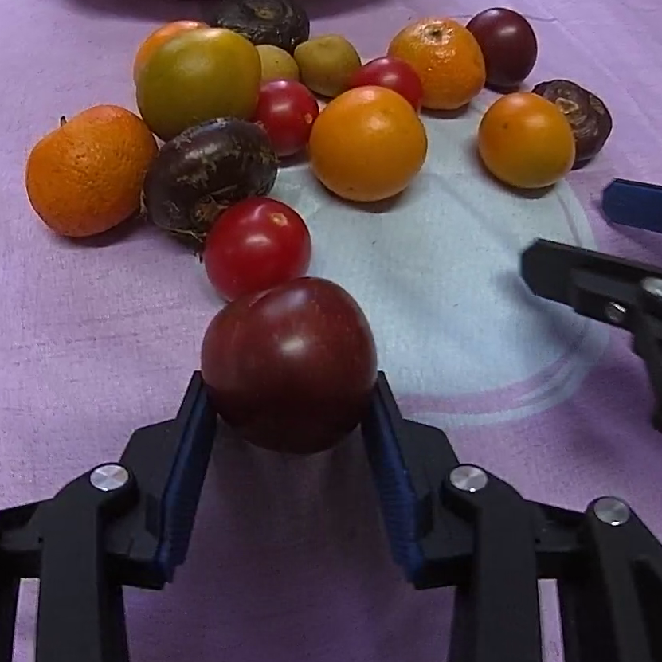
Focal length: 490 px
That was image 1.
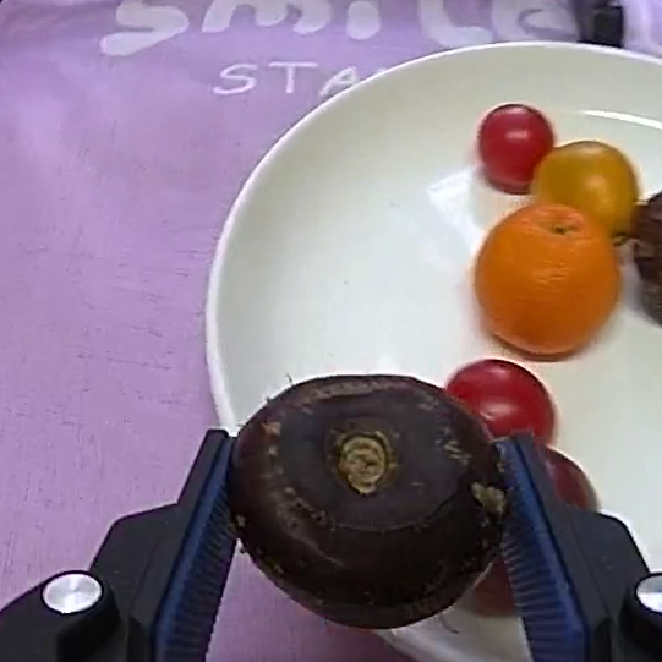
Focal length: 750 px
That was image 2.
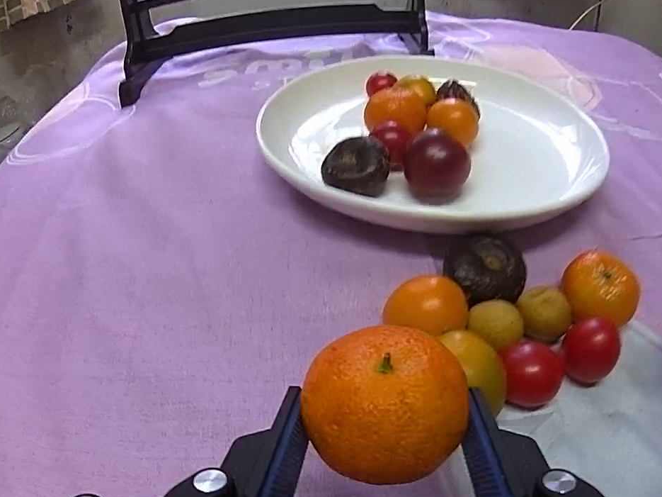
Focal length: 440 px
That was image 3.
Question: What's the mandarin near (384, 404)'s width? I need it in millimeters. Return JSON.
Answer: {"value_mm": 41}

